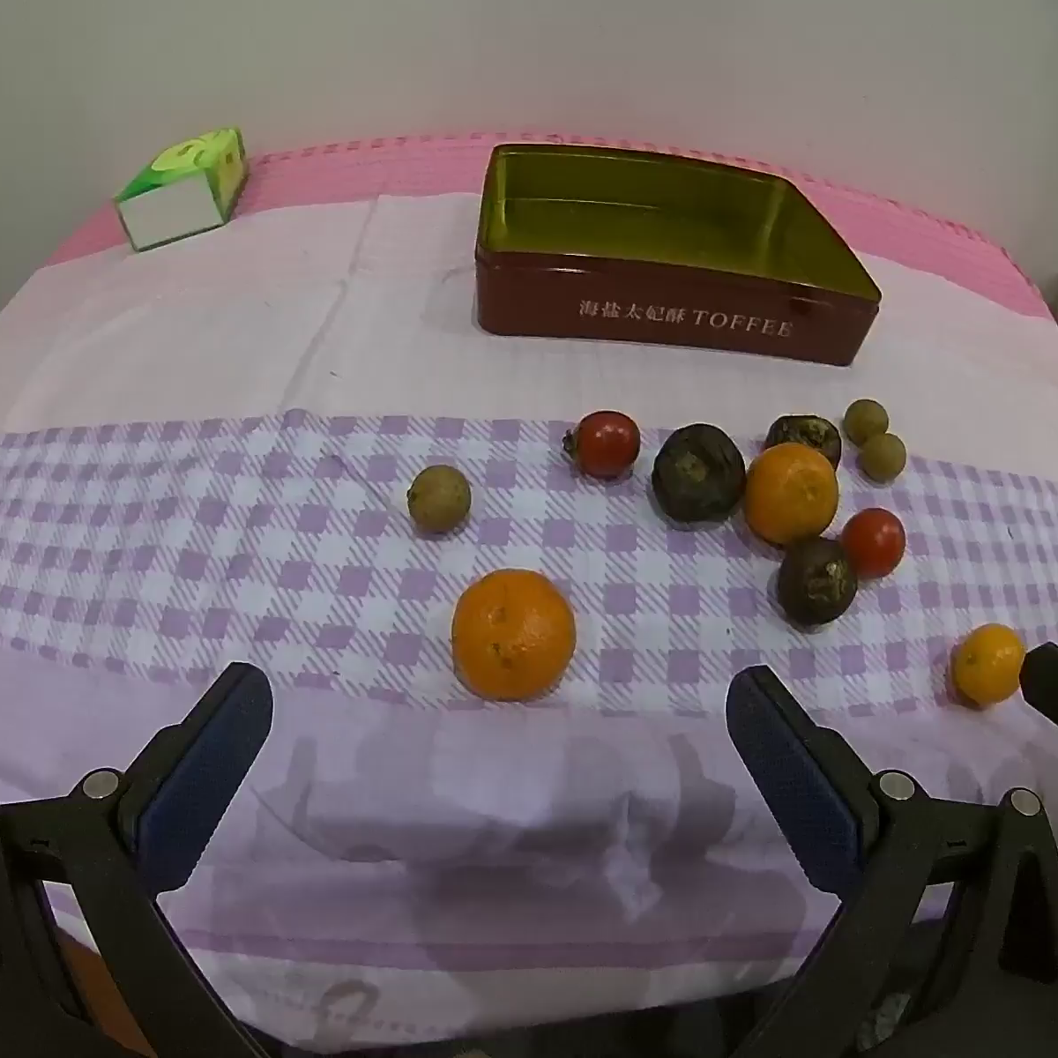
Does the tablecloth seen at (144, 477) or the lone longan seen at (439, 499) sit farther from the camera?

Looks like the tablecloth.

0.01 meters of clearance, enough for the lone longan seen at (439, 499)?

No

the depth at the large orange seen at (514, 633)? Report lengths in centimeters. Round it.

That's 16 centimeters.

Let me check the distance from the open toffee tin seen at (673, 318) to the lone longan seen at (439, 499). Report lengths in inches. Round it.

Approximately 6 inches.

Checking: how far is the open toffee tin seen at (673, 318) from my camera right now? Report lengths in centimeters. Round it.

26 centimeters, roughly.

